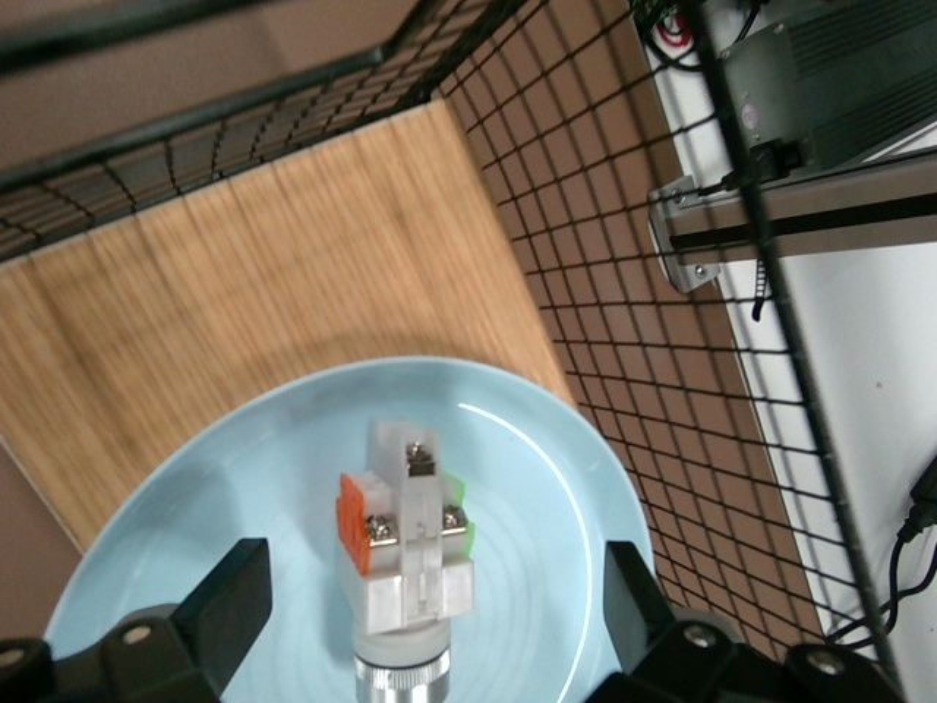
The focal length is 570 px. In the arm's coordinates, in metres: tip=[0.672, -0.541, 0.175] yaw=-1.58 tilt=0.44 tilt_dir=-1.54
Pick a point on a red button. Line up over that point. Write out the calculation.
Red button: pixel (352, 523)
Going straight down, the gripper lands at: (437, 572)
Error right in the picture: about -0.024 m
Error up in the picture: about 0.020 m
Picture right, in the arm's axes = (cos(yaw), sin(yaw)) = (cos(-1.58), sin(-1.58)) = (-0.009, -1.000)
Picture up, in the arm's axes = (-sin(yaw), cos(yaw)) = (1.000, -0.009)
Move = error right * picture right + error up * picture up = -0.024 * (-0.009, -1.000) + 0.020 * (1.000, -0.009) = (0.020, 0.024) m
Target = tip + move = (0.672, -0.541) + (0.020, 0.024) = (0.692, -0.517) m
Length of the move = sqrt(0.020^2 + 0.024^2) = 0.031 m
Lined up before the move (within 0.02 m)? 0.031 >= 0.02, so no
